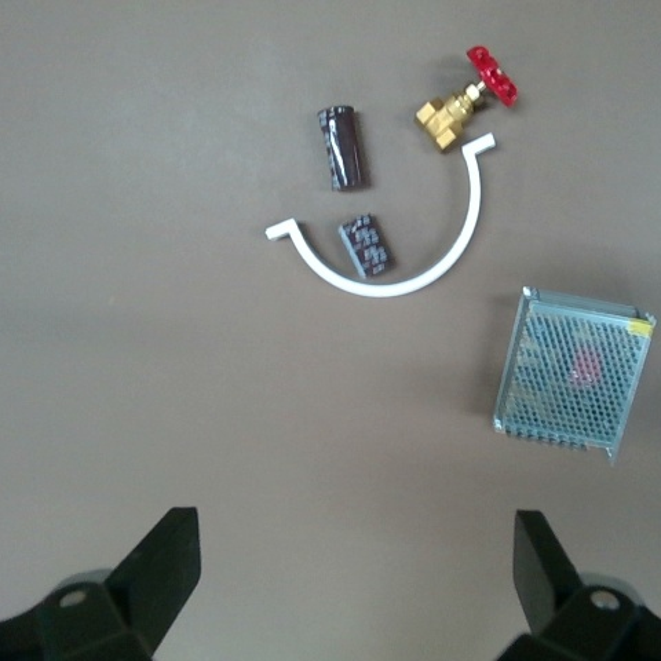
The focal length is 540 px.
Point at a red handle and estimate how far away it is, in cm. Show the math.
Location: (485, 62)
Endpoints: (472, 48), (513, 102)
Size in pixels = √((513 - 472)² + (102 - 48)²) = 68 px
True size ≈ 4.9 cm
Depth = focal length · true size / size in pixels = 540 · 4.9 / 68 = 38.9 cm
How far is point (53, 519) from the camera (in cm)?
54.5
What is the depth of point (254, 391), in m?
0.498
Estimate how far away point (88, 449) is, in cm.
52.4
